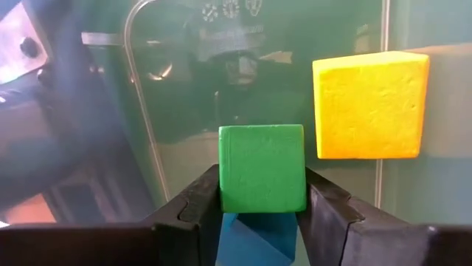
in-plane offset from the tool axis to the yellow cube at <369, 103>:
Right 3 cm; up 4 cm.
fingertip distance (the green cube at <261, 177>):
3 cm.
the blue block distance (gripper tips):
3 cm.
